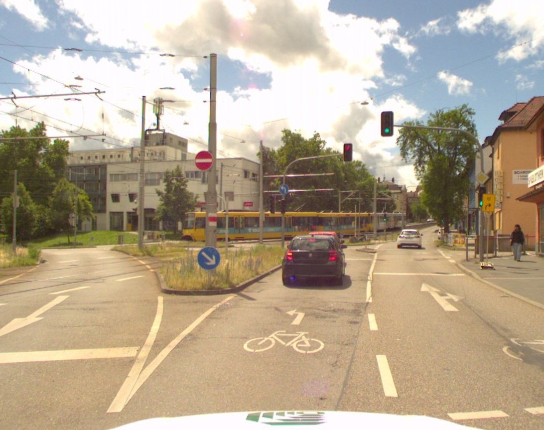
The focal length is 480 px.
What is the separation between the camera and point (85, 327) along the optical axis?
25.9 ft

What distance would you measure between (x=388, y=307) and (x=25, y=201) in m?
71.7

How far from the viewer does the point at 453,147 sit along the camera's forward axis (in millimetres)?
42832

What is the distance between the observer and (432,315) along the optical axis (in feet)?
28.2

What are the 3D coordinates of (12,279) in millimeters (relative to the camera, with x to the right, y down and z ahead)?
(-8340, 2065, 15587)

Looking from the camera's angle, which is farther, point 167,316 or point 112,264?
point 112,264

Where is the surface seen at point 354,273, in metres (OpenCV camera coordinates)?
(2.86, 2.03, 16.64)

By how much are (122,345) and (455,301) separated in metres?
6.95

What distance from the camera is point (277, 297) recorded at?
11088mm

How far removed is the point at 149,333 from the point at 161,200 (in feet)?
217

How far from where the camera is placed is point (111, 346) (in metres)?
6.57

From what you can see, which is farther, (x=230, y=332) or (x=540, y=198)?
(x=540, y=198)

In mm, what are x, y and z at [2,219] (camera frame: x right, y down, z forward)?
(-37963, 756, 68487)

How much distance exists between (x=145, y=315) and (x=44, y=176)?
80.4 meters

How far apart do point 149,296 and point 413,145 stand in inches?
1619

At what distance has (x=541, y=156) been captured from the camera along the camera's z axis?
74.7 ft

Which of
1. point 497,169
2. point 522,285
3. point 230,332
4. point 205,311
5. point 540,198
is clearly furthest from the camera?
point 497,169

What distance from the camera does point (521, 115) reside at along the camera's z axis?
114ft

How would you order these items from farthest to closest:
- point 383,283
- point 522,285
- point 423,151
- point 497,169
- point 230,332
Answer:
point 423,151
point 497,169
point 383,283
point 522,285
point 230,332

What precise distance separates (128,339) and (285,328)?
2.36 meters

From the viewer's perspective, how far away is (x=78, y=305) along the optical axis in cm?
1033

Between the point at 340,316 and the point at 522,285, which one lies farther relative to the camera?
the point at 522,285

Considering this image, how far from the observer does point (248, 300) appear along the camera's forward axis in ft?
34.8
